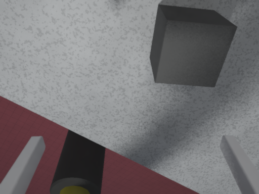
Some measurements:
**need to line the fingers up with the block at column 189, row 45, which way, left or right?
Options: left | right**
right

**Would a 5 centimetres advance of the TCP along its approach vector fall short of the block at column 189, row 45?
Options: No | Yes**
Yes

